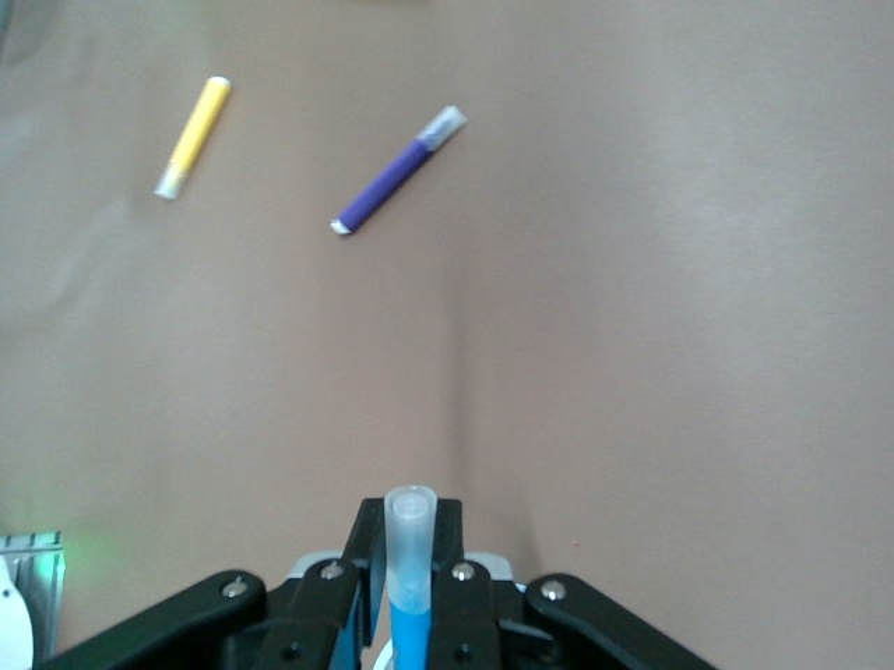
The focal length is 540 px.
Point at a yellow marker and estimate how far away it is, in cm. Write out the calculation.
Pixel: (193, 137)
Opposite edges: (165, 197), (223, 77)
Span in the image = sqrt((223 - 165)^2 + (197 - 77)^2) = 133 px
Physical span: about 13.5 cm
Distance = focal length * physical span / span in the image = 540 * 13.5 / 133 = 54.8 cm
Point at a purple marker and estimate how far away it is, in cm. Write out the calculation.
Pixel: (398, 170)
Opposite edges: (337, 233), (460, 110)
Span in the image = sqrt((460 - 337)^2 + (233 - 110)^2) = 174 px
Physical span: about 13.6 cm
Distance = focal length * physical span / span in the image = 540 * 13.6 / 174 = 42.2 cm
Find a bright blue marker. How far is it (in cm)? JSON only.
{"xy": [409, 607], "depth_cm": 15.3}
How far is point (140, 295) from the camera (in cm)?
53.8
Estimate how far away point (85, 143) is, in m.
0.64
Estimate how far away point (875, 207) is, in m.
0.29
